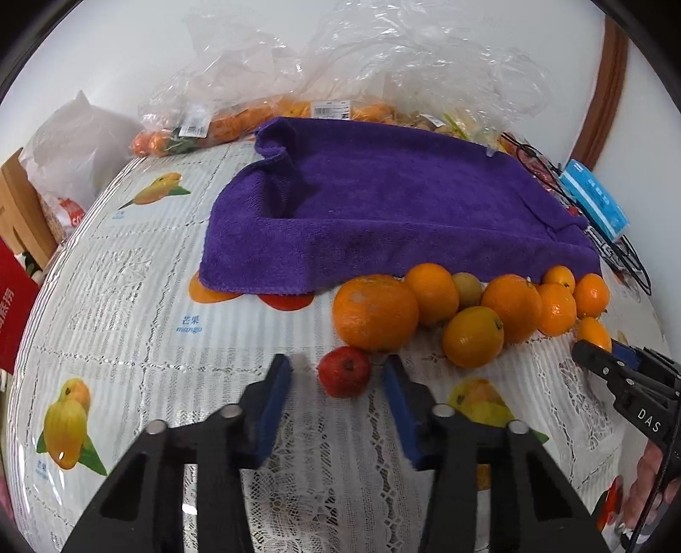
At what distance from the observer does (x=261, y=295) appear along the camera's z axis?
5.91 inches

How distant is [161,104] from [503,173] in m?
0.465

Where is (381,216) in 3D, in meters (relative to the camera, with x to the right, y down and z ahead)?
(0.035, -0.062, 0.197)

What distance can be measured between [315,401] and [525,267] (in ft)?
0.593

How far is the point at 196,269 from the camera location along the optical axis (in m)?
0.157

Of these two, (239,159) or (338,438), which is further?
(239,159)

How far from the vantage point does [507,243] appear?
15.0 centimetres

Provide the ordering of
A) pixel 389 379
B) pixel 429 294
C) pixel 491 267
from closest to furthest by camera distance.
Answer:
pixel 389 379
pixel 429 294
pixel 491 267

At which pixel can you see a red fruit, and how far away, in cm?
(345, 370), 10.9 cm

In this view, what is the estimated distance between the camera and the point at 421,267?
13.9 cm

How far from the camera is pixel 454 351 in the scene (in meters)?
0.119

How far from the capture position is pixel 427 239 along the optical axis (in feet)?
0.473

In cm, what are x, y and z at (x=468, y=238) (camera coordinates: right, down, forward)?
(8.3, -3.5, 14.6)

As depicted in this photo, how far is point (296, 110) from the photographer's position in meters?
0.303

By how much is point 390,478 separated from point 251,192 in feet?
0.565

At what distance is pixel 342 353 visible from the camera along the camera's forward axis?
114 millimetres

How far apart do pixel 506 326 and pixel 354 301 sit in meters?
0.090

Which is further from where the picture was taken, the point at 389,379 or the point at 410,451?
the point at 389,379
